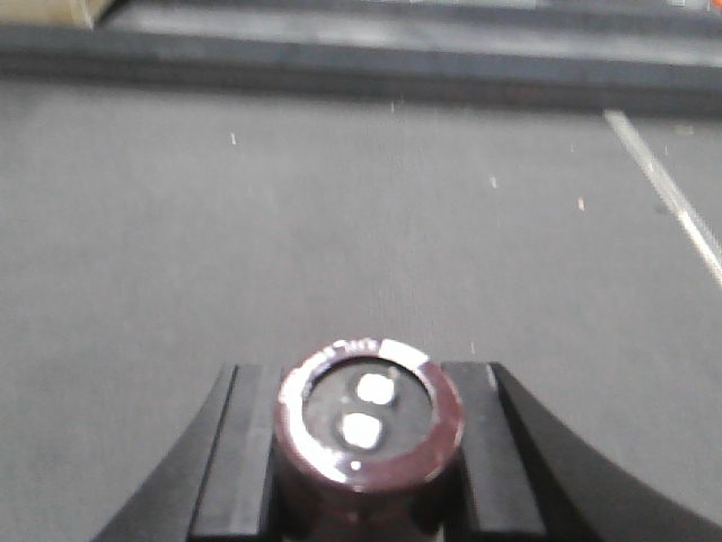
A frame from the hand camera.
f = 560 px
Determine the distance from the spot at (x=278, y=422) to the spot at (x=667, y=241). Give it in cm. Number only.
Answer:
62
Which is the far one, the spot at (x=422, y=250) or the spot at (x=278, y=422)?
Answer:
spot at (x=422, y=250)
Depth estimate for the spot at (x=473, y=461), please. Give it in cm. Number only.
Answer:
8
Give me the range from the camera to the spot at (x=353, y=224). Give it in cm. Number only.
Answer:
58
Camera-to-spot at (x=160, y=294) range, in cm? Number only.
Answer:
49
